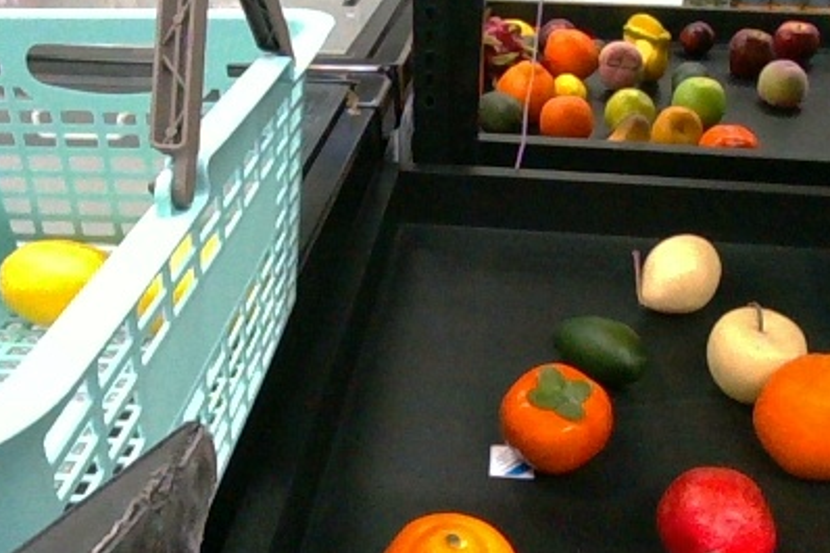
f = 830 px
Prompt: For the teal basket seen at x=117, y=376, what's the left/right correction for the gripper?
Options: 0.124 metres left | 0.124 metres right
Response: 0.124 metres left

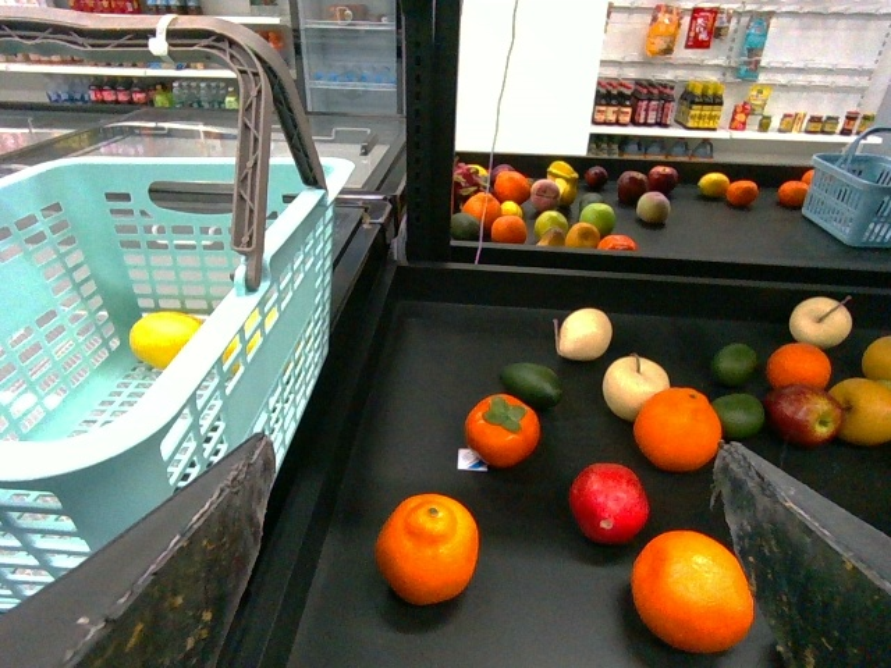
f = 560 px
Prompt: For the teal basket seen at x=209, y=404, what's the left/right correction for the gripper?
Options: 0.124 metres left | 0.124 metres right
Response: 0.124 metres left

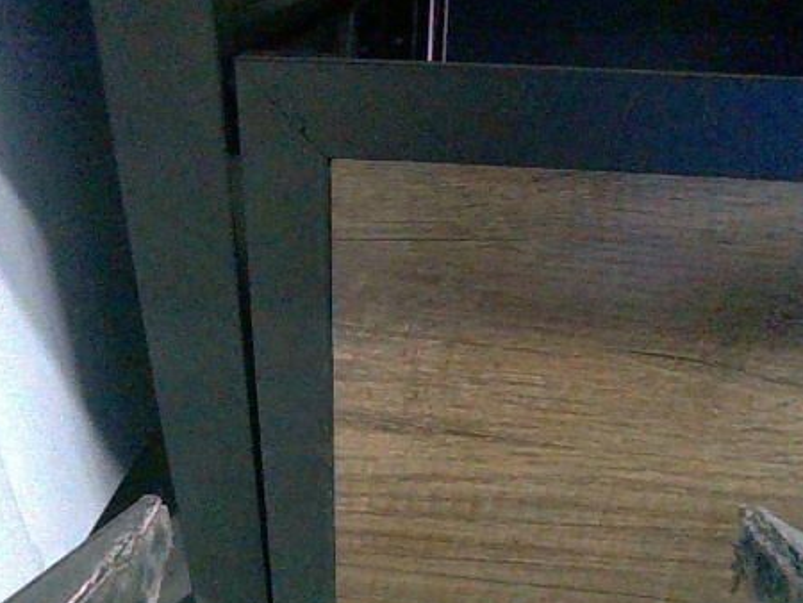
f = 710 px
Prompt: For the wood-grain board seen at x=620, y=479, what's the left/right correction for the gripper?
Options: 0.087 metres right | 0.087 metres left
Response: 0.087 metres right

